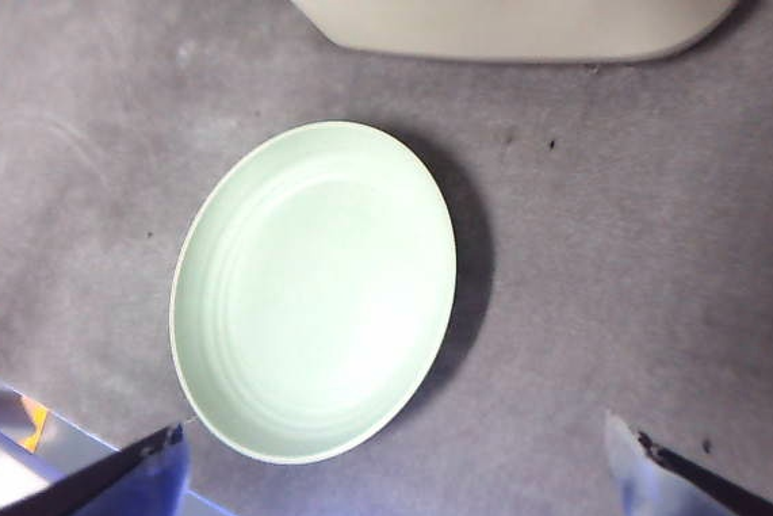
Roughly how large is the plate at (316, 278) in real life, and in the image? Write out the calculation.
Physical size ≈ 19.5 cm
Opposite edges: (234, 448), (390, 136)
Apparent size = sqrt((390 - 234)^2 + (448 - 136)^2) = 349 px
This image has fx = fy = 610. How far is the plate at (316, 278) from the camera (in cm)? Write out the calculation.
Depth = focal length * physical size / apparent size = 610 * 19.5 / 349 = 34.1 cm
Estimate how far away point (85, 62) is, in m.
0.528
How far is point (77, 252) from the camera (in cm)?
48.6
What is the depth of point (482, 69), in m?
0.345
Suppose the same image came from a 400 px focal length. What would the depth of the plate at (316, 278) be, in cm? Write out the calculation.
Depth = focal length * physical size / apparent size = 400 * 19.5 / 349 = 22.3 cm
